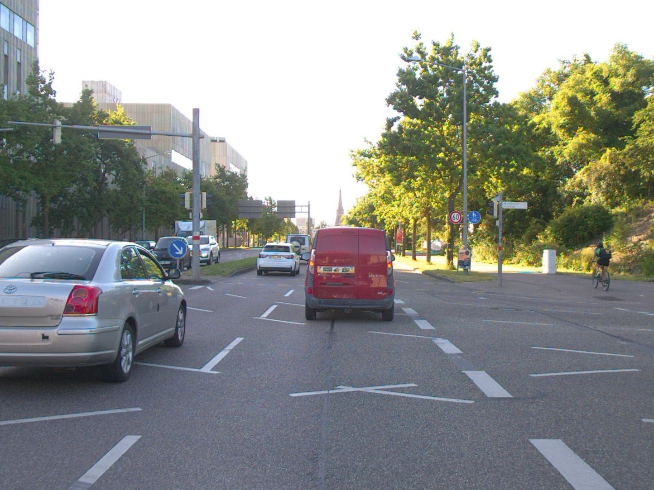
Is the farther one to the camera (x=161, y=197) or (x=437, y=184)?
(x=161, y=197)

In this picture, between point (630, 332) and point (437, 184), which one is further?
point (437, 184)

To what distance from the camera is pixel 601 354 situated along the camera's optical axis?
9821 millimetres

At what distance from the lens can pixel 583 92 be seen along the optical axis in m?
51.2

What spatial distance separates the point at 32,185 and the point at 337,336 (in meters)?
41.4

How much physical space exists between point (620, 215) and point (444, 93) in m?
11.0

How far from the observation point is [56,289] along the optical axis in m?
6.62

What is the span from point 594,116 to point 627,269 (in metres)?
19.8

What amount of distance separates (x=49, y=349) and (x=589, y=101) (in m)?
49.3

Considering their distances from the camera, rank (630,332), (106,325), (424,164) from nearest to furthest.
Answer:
1. (106,325)
2. (630,332)
3. (424,164)

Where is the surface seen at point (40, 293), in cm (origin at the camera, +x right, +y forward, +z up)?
(-253, 656, -41)

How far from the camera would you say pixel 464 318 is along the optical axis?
1463cm

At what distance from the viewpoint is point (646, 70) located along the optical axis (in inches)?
1997

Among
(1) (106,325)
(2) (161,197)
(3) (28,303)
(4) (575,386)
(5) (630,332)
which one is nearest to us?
(3) (28,303)

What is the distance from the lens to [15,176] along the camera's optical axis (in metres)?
44.2

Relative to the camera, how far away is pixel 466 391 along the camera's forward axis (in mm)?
7309

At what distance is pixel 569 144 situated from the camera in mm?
49064

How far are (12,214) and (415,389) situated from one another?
59462mm

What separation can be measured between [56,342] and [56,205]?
5858cm

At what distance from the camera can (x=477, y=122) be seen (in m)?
39.8

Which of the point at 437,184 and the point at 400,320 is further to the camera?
the point at 437,184

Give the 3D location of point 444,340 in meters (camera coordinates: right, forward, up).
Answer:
(1.81, 11.21, -1.40)

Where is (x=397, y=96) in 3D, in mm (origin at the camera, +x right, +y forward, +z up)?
(3778, 38886, 7564)
